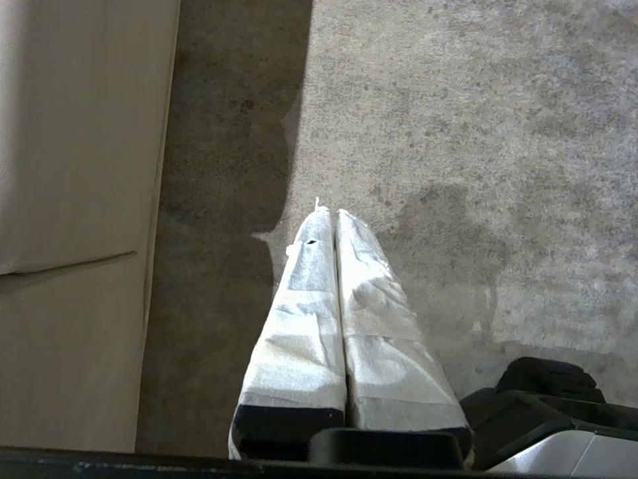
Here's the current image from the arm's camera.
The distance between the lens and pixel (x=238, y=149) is 562mm.
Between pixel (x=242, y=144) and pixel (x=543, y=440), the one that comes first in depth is pixel (x=543, y=440).
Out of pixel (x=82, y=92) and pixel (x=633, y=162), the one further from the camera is pixel (x=633, y=162).
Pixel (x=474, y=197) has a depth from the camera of 589mm.
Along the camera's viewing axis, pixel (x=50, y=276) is 226mm out.
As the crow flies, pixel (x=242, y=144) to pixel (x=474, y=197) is 316mm.
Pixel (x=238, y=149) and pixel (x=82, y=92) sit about 359mm from each other.
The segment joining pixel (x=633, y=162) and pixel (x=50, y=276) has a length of 690mm.
